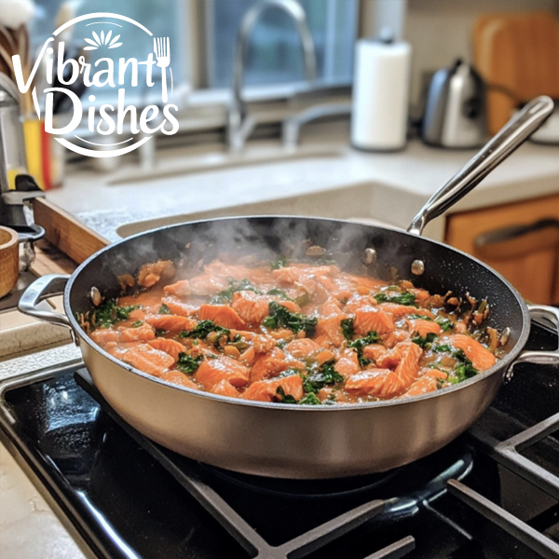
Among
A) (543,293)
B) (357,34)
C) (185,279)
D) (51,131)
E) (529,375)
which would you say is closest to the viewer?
(529,375)

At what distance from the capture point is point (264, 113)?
105 inches

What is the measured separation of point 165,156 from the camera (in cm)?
248

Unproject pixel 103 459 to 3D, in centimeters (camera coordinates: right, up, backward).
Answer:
(-21, -22, -83)

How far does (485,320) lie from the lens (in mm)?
1104

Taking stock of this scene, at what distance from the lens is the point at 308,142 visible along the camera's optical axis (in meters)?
2.69

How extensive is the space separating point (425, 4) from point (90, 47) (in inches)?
55.1

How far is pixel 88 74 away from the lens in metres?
2.04

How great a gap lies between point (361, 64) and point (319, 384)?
1802mm

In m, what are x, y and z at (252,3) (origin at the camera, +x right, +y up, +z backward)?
(-0.10, 1.06, -2.64)

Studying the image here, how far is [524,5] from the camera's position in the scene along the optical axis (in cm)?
296

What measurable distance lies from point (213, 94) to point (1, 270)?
1643 millimetres

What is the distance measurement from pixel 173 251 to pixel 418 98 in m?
1.96

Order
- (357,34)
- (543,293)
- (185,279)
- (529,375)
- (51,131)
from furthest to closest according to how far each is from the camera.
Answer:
(357,34) → (543,293) → (51,131) → (185,279) → (529,375)

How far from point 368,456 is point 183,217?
3.48 feet

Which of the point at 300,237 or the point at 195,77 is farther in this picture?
the point at 195,77

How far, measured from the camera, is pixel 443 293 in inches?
46.6

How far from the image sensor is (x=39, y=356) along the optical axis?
3.49 ft

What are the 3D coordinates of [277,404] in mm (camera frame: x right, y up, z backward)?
(-2, -121, -665)

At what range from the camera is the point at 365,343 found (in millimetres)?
1022

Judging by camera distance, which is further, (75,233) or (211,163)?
(211,163)

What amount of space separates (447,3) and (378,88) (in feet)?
1.99

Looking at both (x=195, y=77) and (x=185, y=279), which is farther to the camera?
(x=195, y=77)
